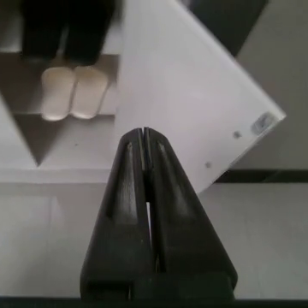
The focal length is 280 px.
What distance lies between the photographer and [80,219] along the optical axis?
94.0 centimetres

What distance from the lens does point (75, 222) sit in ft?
3.075

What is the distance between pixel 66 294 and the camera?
82.5 cm

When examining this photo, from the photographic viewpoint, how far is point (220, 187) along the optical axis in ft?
3.628

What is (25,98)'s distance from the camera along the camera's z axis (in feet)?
2.367
